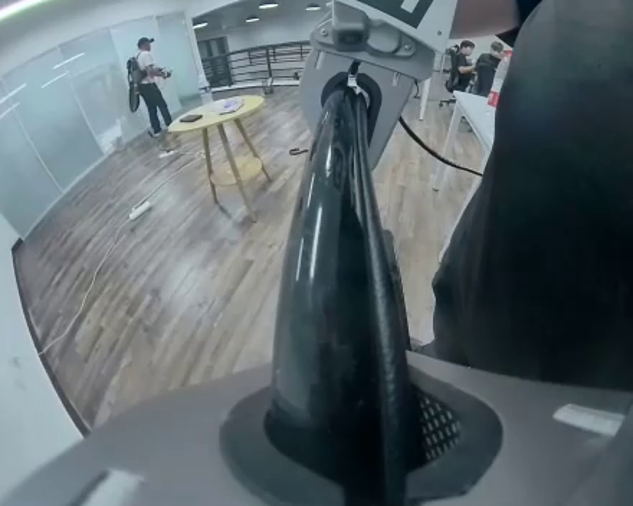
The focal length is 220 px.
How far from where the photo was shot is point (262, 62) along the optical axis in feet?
12.70

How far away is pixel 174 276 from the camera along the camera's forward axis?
1284 mm

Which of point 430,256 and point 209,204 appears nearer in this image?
point 430,256

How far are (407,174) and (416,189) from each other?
210 mm

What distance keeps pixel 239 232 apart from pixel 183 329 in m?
0.70

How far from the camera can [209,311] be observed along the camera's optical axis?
1119mm

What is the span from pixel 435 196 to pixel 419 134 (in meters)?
1.24

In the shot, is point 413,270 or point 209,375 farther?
point 413,270

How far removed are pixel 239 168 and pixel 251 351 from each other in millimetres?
1168

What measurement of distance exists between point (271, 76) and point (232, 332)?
499.3 cm

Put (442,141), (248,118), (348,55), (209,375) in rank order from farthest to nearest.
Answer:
(248,118)
(442,141)
(209,375)
(348,55)

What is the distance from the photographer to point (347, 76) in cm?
14.8

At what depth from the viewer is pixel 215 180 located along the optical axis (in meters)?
1.44

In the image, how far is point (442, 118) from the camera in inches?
97.90

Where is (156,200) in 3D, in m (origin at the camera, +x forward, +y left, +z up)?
(1.867, 1.546, 0.479)

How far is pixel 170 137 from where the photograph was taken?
2.97 m

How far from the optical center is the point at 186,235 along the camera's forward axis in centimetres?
150.5

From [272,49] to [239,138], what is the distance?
10.143ft

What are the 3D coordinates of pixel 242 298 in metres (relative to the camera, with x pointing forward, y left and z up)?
(1.149, 0.397, -0.241)

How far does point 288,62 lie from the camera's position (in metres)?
3.81

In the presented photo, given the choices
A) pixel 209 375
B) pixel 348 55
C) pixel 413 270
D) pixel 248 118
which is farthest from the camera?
pixel 248 118

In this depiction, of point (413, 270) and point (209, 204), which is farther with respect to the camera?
point (209, 204)

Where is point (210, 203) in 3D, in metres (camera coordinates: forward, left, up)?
(1.700, 0.865, 0.393)
